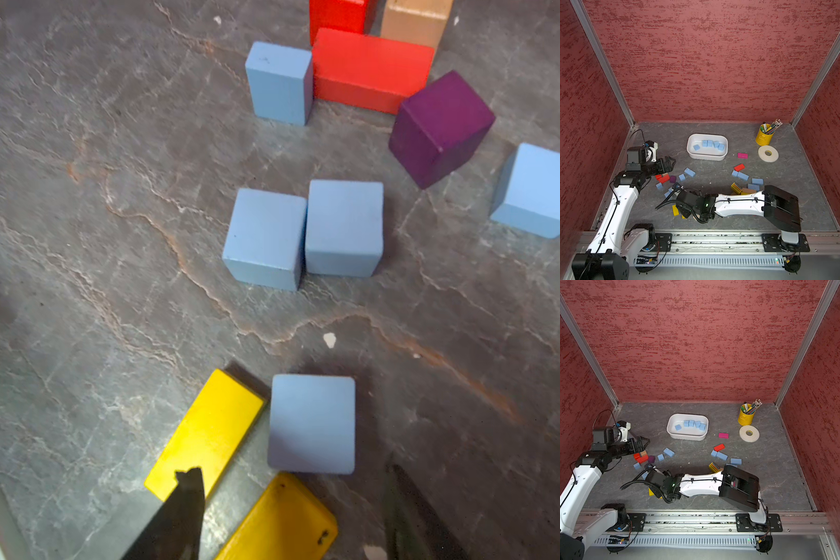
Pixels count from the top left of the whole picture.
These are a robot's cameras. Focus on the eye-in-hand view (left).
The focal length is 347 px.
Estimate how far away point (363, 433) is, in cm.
14.6
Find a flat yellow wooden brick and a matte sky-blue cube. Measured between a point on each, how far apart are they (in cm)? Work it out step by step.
Flat yellow wooden brick: pixel (267, 542), depth ~ 12.5 cm
Matte sky-blue cube: pixel (312, 423), depth ~ 12.0 cm
Gap across the image ~ 4.5 cm
Depth gap = 12.5 - 12.0 = 0.5 cm
Total distance = sqrt(gap across the image**2 + depth gap**2) = sqrt(4.5**2 + 0.5**2) = 4.5 cm
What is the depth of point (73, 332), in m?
0.166
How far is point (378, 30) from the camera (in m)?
0.195
